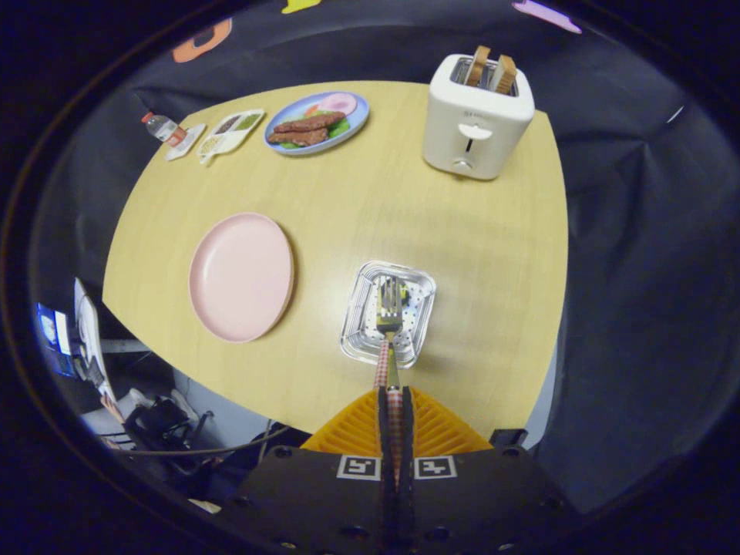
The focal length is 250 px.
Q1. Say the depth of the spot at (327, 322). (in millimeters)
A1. It's 330 millimeters away.

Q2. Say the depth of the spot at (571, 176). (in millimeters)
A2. It's 543 millimeters away.

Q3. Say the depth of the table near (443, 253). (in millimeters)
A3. It's 327 millimeters away.

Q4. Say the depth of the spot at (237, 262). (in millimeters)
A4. It's 357 millimeters away.

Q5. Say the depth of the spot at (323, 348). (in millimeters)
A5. It's 324 millimeters away.

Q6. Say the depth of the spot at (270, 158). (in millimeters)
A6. It's 394 millimeters away.

